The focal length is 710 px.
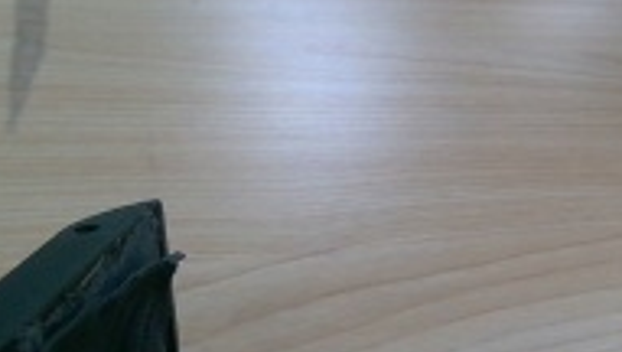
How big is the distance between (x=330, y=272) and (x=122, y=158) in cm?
6.7

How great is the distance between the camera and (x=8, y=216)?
0.184 meters

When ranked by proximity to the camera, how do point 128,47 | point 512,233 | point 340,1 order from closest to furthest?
point 512,233, point 128,47, point 340,1

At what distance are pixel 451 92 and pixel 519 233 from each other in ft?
0.224

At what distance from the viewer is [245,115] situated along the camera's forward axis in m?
0.225

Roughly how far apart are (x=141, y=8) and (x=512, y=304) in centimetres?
16.6

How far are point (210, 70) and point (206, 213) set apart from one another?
2.55 inches

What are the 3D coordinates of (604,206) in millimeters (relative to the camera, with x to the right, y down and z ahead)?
(93, 10, 214)

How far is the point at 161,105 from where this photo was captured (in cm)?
22.3

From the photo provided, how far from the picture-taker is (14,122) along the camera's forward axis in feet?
0.687

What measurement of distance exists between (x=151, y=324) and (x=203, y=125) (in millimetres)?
132

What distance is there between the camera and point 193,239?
0.185m

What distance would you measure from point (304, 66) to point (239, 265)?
0.302 feet

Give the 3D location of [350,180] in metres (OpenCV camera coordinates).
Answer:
(0.012, 0.002, 0.208)

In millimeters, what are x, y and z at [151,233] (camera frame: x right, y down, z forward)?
(-20, 8, 96)

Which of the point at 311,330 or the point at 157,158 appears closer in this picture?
the point at 311,330

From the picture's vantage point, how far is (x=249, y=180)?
203 millimetres

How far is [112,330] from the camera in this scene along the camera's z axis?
0.268 feet

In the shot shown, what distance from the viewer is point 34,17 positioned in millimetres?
248

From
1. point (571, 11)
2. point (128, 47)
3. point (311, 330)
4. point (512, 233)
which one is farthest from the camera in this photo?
point (571, 11)

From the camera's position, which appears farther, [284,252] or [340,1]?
[340,1]

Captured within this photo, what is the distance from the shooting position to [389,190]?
0.680 feet

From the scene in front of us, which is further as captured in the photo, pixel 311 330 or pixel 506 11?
pixel 506 11
